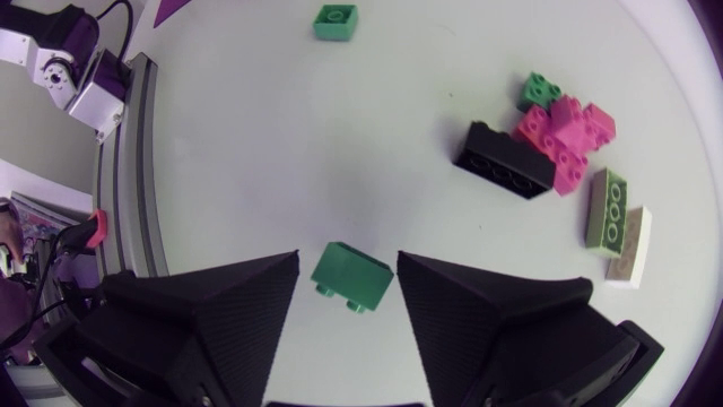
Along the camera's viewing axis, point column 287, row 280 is 112 millimeters out.
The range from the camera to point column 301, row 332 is 149 millimeters.
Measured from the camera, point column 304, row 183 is 173 millimeters away.
